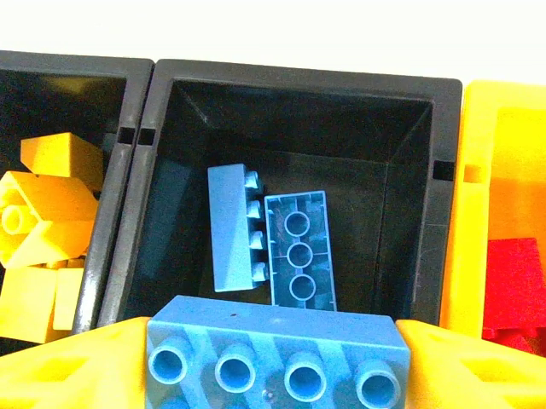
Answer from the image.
how much the gripper must go left-right, up-down and front-back for touching the yellow bin at pixel <477, 213>? [cm] Answer: 6.7 centimeters right / 2.4 centimeters up / 3.1 centimeters forward.
Estimate the distance between the fingertips and the held blue brick at pixel <273, 362>. [cm] Answer: 1.5 centimeters.
